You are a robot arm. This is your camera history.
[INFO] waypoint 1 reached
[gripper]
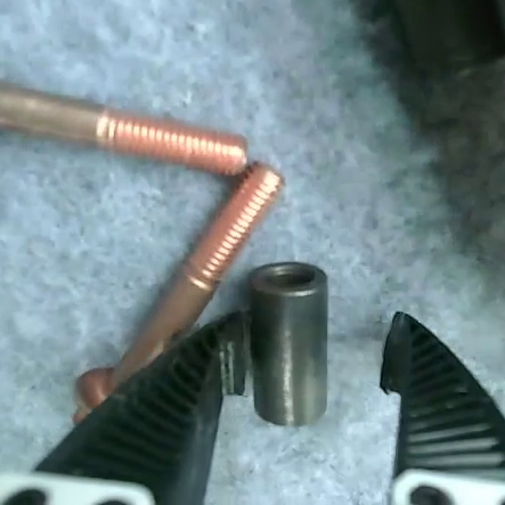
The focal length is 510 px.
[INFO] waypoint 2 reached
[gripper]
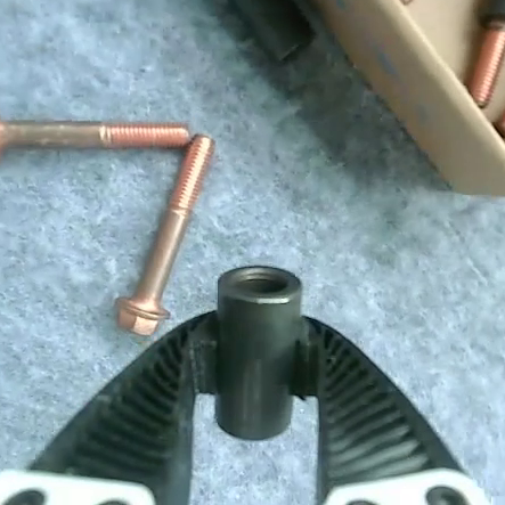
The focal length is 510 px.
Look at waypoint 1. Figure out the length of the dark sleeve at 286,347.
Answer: 3.6 cm.
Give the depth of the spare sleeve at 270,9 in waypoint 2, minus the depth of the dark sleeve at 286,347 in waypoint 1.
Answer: 7.0 cm.
